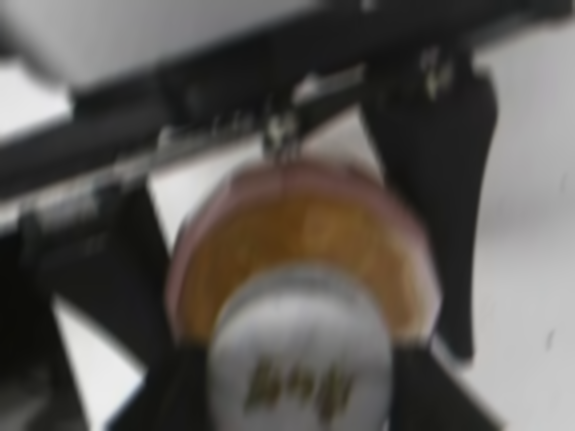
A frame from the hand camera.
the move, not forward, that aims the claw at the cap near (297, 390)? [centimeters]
Left: 0.1 centimetres, up: 0.7 centimetres

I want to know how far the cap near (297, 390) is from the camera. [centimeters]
11.1 centimetres

